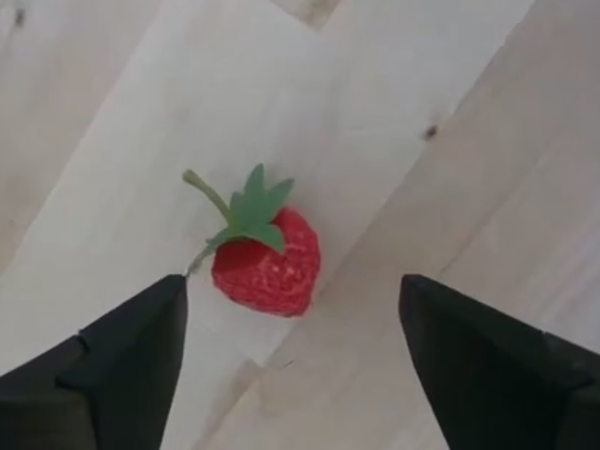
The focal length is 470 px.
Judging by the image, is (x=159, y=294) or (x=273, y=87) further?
(x=273, y=87)

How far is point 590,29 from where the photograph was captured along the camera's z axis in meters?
0.139

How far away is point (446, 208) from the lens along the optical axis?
0.481ft

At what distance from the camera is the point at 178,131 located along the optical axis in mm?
147

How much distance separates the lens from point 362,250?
14.9 cm

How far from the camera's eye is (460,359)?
0.084 m

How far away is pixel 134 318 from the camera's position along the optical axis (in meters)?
0.079

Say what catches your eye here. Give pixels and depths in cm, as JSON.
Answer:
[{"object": "small red strawberry", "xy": [268, 260], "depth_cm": 13.1}]

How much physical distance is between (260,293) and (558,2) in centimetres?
11.8

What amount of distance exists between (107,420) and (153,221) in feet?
0.319

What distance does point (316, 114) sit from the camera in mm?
145

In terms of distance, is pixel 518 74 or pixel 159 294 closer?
pixel 159 294

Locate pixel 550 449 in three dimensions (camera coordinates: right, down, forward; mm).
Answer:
(33, 29, 64)

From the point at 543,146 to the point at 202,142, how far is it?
0.336 feet

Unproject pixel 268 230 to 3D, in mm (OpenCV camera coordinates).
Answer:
(-9, 1, 133)

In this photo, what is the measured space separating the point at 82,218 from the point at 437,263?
0.117 m

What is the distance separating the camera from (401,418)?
6.13 inches
